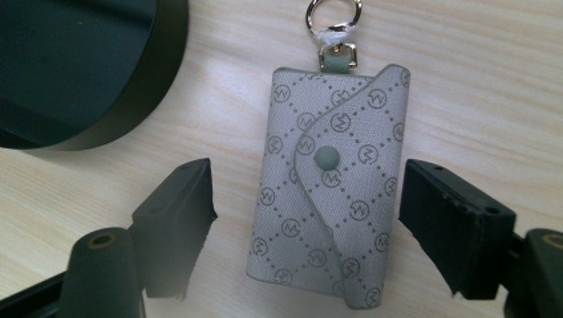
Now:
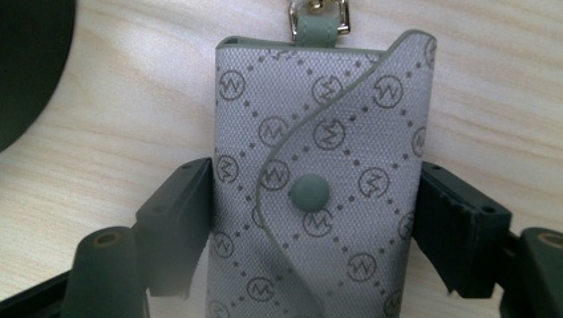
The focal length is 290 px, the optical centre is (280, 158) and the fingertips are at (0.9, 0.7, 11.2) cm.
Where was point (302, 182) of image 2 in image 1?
[322, 150]
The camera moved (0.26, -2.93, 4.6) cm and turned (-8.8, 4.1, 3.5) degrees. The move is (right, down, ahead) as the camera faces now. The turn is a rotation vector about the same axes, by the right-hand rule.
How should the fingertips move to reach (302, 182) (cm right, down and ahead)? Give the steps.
Same point in image 1: (322, 150)
Lens distortion: small
Without the rotation = (322, 150) rotated by (8.8, -4.1, -3.5) degrees = (300, 103)
Shift in y = 103 − 182 = -79 px
Pixels from centre = 103 − 158 = -55 px
Depth = (focal length × move down − pixels from centre × move ahead) / shift = (290 × (-2.93) − (-55) × 4.6) / (-79) = (-849.7 − (-253)) / (-79) = -596.7 / (-79) = 7.6 cm
Right of the camera = (x − centre x) × depth / focal length = (302 − 280) × 7.6 / 290 = 0.6 cm
Down from the camera = (y − centre y) × depth / focal length = (182 − 158) × 7.6 / 290 = 0.6 cm
From the fingertips = (right, down, depth) − fingertips = (0.6, 0.6, 7.6) − (0.9, 0.7, 11.2) = (-0.3, -0.1, -3.6) cm
Between the fingers? maybe
